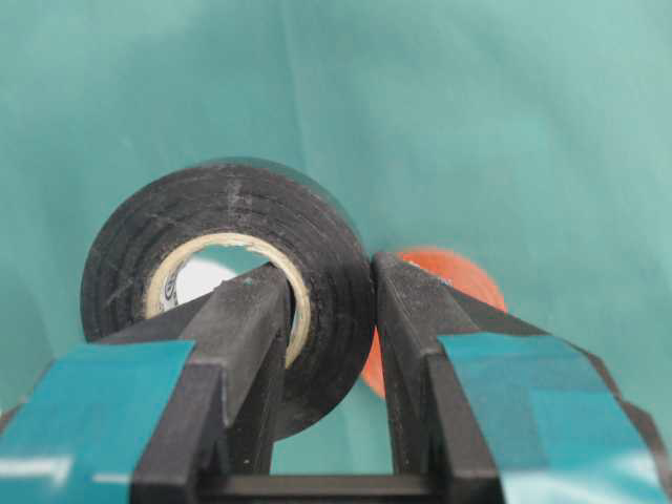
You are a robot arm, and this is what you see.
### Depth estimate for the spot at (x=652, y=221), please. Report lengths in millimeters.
329 mm

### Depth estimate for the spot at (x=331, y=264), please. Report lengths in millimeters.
150 mm

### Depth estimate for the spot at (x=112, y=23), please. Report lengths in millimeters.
325 mm

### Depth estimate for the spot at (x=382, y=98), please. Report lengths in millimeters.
326 mm

